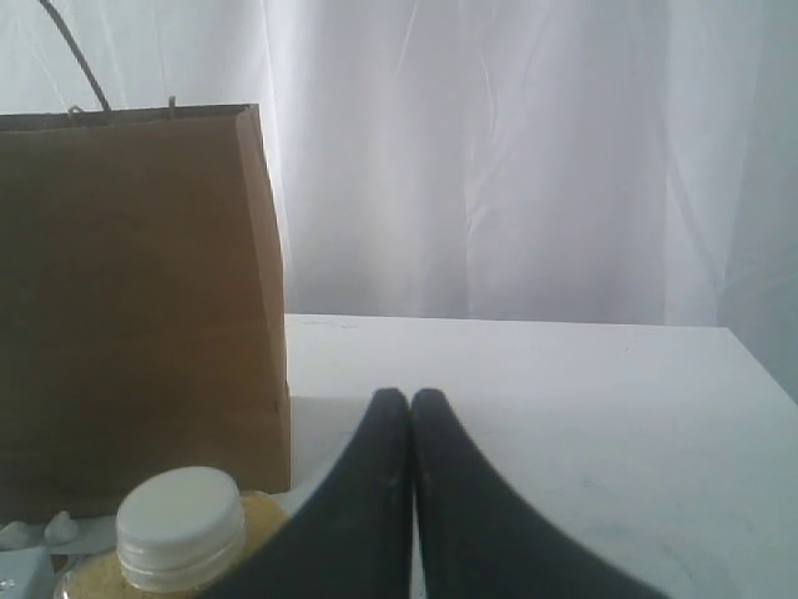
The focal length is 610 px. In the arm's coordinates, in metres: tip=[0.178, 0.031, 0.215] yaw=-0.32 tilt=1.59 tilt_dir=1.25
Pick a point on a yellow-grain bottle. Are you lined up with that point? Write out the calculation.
Yellow-grain bottle: at (181, 517)
Going straight down, the gripper lands: below the picture
Gap right in the picture ~ -0.072 m
Gap up in the picture ~ 0.064 m
Picture right, in the arm's axes = (cos(yaw), sin(yaw)) = (cos(-0.32), sin(-0.32)) = (0.949, -0.315)
Picture up, in the arm's axes = (-sin(yaw), cos(yaw)) = (0.315, 0.949)
Move = gap right * picture right + gap up * picture up = -0.072 * (0.949, -0.315) + 0.064 * (0.315, 0.949) = (-0.048, 0.083) m
Goal = tip + move = (0.178, 0.031) + (-0.048, 0.083) = (0.130, 0.114) m
Length of the move = sqrt((-0.048)**2 + 0.083**2) = 0.096 m
Lined up (within 0.02 m)? 0.096 >= 0.02, so no
